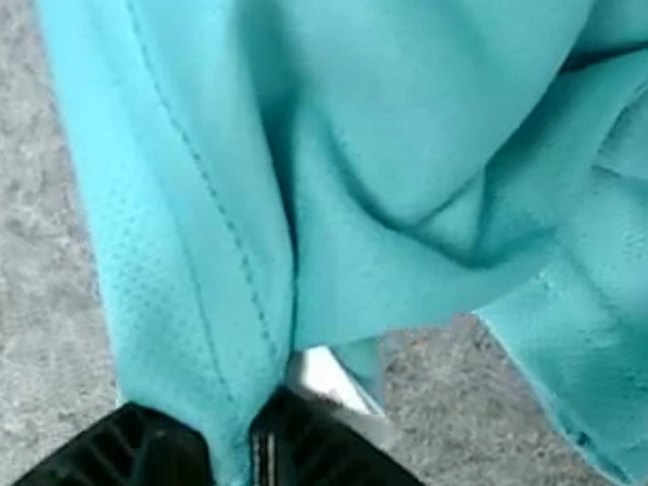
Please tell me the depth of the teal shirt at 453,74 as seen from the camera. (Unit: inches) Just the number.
4.7
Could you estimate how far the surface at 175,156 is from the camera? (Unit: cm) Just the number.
11.6
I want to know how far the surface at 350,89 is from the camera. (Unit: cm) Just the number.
11.8
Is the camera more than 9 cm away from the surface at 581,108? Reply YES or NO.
YES
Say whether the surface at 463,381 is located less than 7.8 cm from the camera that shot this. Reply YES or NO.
NO
